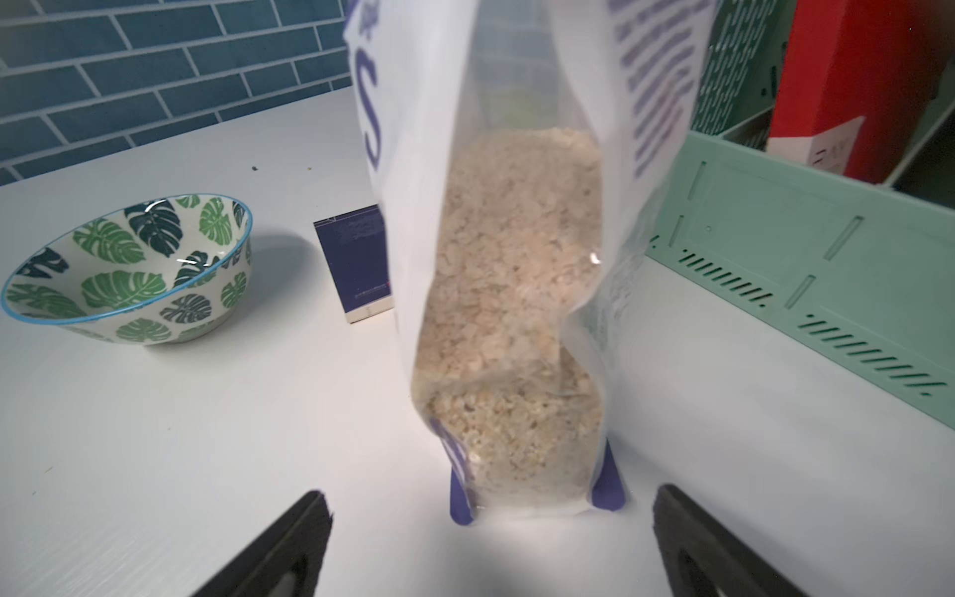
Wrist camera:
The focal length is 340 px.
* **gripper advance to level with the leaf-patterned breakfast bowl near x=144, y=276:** 6.4 in
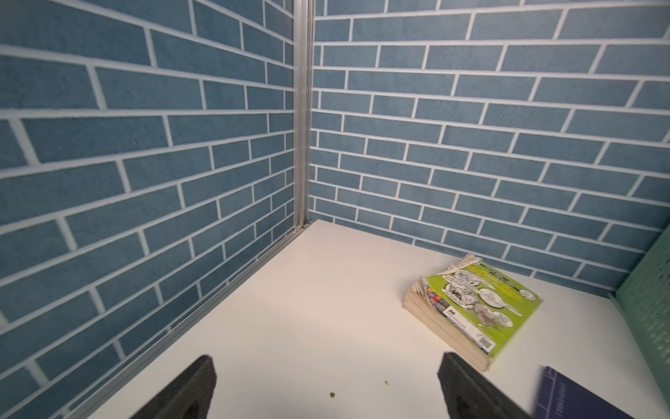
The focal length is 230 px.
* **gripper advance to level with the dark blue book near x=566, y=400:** 3.7 in
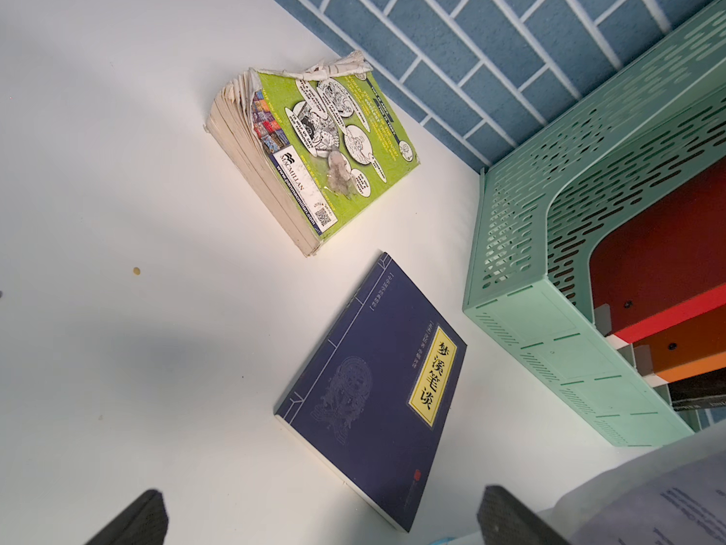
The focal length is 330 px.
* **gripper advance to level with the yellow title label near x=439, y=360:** 7.8 in
